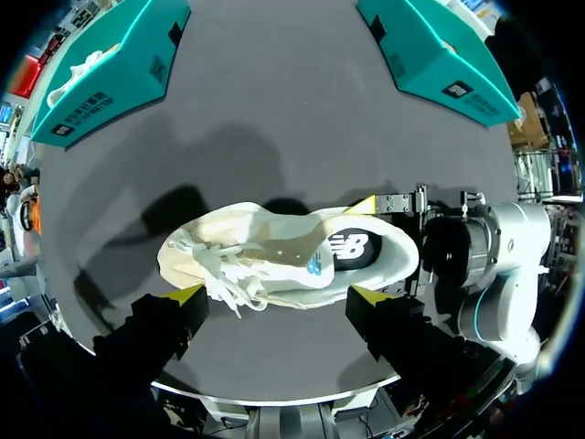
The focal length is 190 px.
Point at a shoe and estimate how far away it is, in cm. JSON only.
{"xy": [254, 256], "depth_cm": 15.6}
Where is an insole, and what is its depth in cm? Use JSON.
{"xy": [356, 247], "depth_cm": 21.3}
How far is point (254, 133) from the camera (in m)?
0.239
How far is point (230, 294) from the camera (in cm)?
15.9
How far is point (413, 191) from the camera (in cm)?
25.5
